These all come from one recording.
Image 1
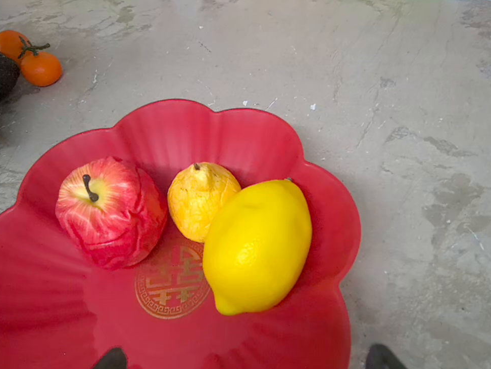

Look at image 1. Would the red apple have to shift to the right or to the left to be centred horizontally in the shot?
right
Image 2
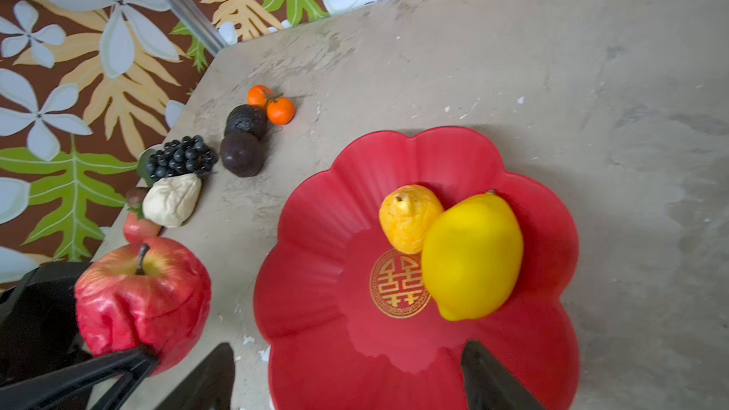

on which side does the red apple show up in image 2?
left
